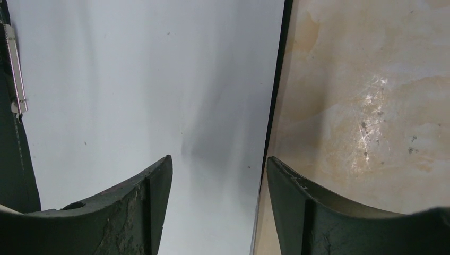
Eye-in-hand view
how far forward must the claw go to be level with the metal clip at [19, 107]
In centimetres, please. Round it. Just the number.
7

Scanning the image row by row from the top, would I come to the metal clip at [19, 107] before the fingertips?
yes

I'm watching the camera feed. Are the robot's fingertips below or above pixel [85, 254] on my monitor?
above

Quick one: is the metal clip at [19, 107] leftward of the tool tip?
yes

